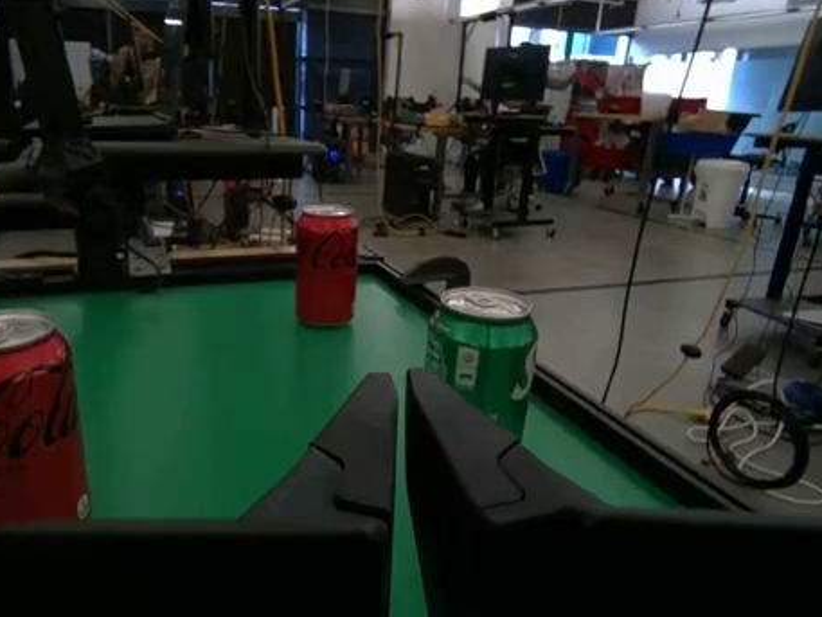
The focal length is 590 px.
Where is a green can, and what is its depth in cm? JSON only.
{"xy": [484, 331], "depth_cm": 33.2}
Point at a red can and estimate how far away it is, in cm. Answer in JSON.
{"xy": [0, 371], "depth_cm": 25.9}
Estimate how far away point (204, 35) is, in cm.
118.4
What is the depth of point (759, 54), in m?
4.88
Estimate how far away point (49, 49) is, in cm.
61.6
